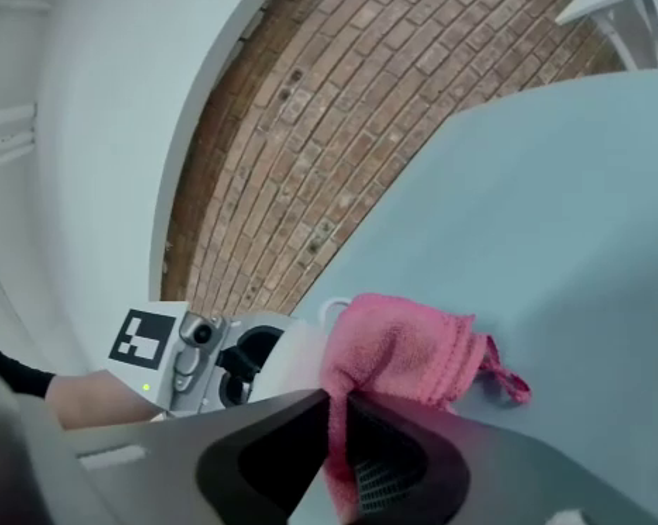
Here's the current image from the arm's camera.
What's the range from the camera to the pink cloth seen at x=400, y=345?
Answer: 9.0 centimetres.
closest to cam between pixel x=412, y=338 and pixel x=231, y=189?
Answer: Pixel x=412, y=338.
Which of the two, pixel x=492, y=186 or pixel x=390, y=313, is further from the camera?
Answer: Pixel x=492, y=186.
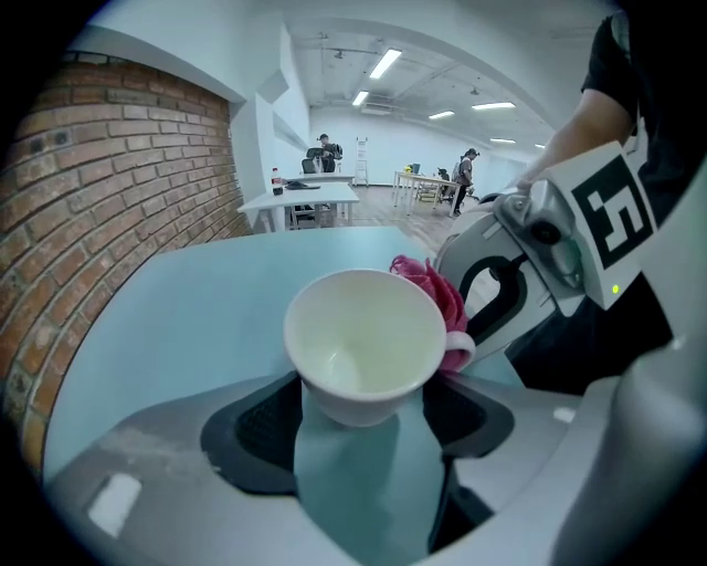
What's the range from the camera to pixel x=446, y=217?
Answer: 307.2 centimetres.
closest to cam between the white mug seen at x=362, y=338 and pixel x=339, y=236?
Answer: The white mug seen at x=362, y=338.
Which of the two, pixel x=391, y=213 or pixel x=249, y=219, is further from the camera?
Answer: Pixel x=391, y=213.
